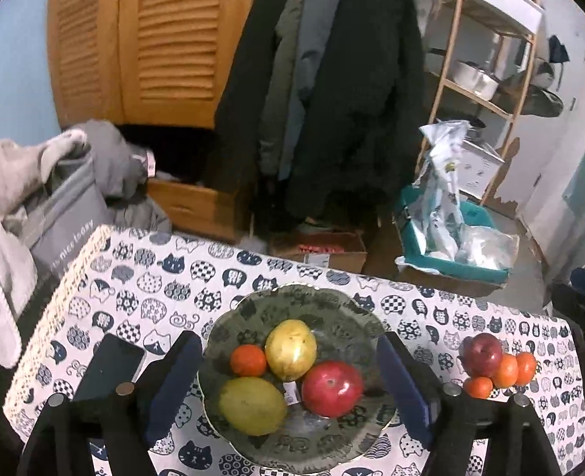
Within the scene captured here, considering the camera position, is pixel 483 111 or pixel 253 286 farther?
pixel 483 111

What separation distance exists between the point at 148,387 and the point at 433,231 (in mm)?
671

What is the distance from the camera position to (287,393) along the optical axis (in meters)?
0.303

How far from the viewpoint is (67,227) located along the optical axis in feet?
1.150

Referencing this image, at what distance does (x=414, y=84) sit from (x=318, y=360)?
579 millimetres

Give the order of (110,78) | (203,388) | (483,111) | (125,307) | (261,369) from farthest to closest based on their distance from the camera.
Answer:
(483,111)
(110,78)
(125,307)
(261,369)
(203,388)

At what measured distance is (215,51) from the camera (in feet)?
1.655

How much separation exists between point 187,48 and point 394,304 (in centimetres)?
71.8

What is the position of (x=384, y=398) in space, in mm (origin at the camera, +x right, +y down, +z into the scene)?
(124, 208, 292)

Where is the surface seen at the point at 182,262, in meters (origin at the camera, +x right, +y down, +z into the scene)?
(-0.177, 0.038, 0.407)

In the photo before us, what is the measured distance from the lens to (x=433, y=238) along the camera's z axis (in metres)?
0.613

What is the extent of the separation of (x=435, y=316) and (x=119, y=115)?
0.959 m

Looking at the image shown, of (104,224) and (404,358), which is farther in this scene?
(104,224)

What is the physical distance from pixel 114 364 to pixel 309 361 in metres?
0.265

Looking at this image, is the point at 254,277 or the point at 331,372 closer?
the point at 331,372

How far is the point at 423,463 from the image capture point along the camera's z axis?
21.7 cm

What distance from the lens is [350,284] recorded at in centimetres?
41.9

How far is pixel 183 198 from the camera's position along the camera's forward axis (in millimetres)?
826

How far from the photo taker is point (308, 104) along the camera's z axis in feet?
1.597

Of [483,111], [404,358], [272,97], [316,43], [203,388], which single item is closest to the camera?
[404,358]

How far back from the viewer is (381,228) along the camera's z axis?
74.1cm

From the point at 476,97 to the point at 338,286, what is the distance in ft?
2.331

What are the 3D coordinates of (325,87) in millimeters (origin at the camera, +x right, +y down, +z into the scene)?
(62, -284, 447)
